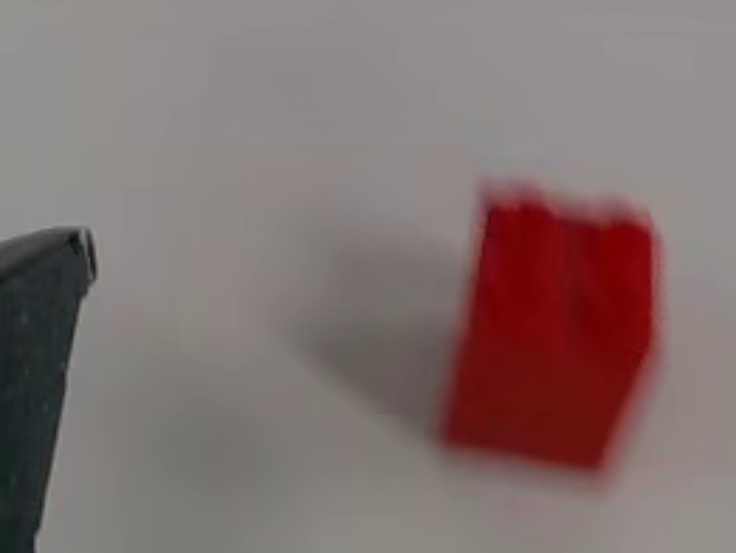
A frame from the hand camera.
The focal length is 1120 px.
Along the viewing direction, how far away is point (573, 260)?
I'd estimate 19.1 centimetres.
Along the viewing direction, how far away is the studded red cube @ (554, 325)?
I'd estimate 18.3 centimetres.
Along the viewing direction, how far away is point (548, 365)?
I'd estimate 18.5 centimetres.
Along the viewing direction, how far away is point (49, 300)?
I'd estimate 9.5 centimetres.
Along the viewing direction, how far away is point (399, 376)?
I'd estimate 21.6 centimetres.
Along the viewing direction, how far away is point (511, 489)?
I'd estimate 19.9 centimetres.
